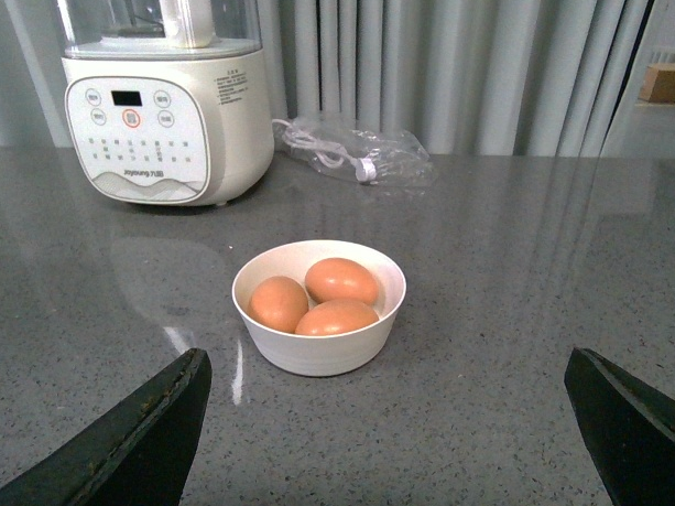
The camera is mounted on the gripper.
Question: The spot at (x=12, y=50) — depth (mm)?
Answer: 709 mm

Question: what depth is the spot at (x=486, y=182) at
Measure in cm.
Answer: 60.1 cm

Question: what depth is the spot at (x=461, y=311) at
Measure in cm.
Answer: 34.8 cm

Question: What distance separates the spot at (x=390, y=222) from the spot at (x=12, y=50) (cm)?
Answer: 68.0 cm

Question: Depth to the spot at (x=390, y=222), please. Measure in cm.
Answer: 49.4 cm

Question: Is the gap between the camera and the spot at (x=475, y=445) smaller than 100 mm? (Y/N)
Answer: N

